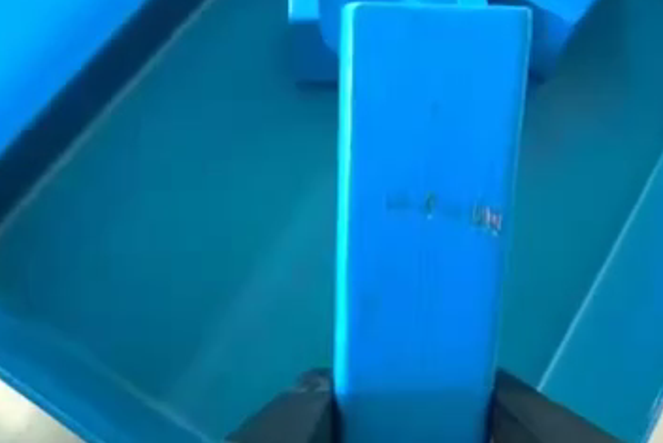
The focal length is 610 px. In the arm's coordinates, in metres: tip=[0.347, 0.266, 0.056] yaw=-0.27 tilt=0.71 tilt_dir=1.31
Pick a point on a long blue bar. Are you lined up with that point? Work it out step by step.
Long blue bar: at (432, 249)
Spot straight below the gripper: (412, 400)
Error right in the picture ≈ 0.001 m
Error up in the picture ≈ 0.015 m
Picture right, in the arm's axes = (cos(yaw), sin(yaw)) = (cos(-0.27), sin(-0.27)) = (0.964, -0.267)
Picture up, in the arm's axes = (-sin(yaw), cos(yaw)) = (0.267, 0.964)
Move = error right · picture right + error up · picture up = 0.001 · (0.964, -0.267) + 0.015 · (0.267, 0.964) = (0.005, 0.014) m
New position = tip + move = (0.347, 0.266) + (0.005, 0.014) = (0.352, 0.280) m
Distance to move = √(0.005² + 0.014²) = 0.015 m
Lined up (within 0.02 m)? 0.015 < 0.02, so yes
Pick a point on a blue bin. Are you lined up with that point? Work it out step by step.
Blue bin: at (32, 232)
Spot straight below the gripper: (412, 400)
Error right in the picture ≈ -0.110 m
Error up in the picture ≈ 0.064 m
Picture right, in the arm's axes = (cos(yaw), sin(yaw)) = (cos(-0.27), sin(-0.27)) = (0.964, -0.267)
Picture up, in the arm's axes = (-sin(yaw), cos(yaw)) = (0.267, 0.964)
Move = error right · picture right + error up · picture up = -0.110 · (0.964, -0.267) + 0.064 · (0.267, 0.964) = (-0.089, 0.091) m
New position = tip + move = (0.347, 0.266) + (-0.089, 0.091) = (0.258, 0.357) m
Distance to move = √((-0.089)² + 0.091²) = 0.127 m
Lined up (within 0.02 m)? 0.127 ≥ 0.02, so no
